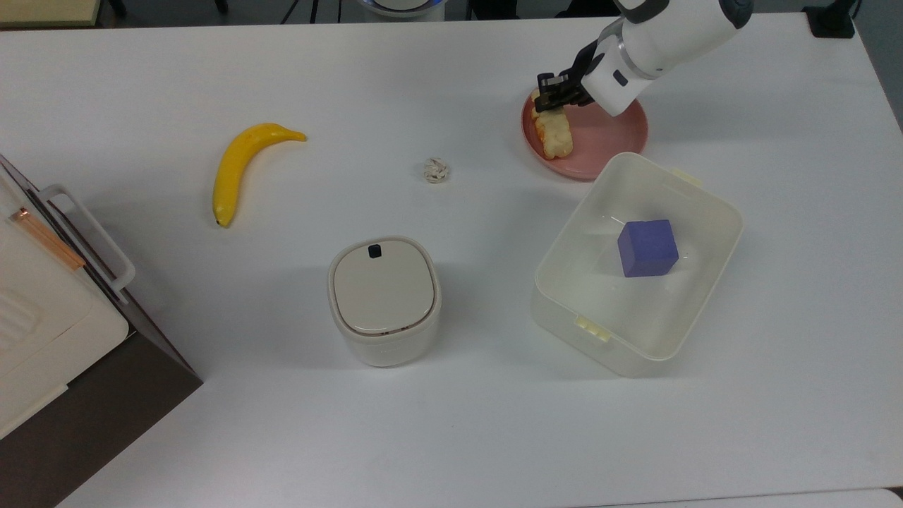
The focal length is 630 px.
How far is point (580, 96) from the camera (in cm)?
89.9
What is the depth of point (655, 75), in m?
0.767
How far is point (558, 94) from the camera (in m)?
0.906
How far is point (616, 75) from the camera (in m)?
0.760
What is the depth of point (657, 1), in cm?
68.3
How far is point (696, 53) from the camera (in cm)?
71.2
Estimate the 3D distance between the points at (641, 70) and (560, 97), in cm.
16.2
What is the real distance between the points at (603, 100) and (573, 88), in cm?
11.5
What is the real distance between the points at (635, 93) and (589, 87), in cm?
6.0
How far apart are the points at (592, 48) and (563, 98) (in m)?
0.096
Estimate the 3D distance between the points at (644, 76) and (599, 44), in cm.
7.2
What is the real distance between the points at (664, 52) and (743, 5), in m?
0.090
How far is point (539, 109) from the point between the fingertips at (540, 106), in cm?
1.4
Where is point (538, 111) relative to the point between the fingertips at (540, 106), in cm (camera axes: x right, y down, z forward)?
-0.5, 1.0, -1.1
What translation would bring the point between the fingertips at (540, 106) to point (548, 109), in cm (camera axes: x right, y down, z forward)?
1.0, 0.8, -1.1
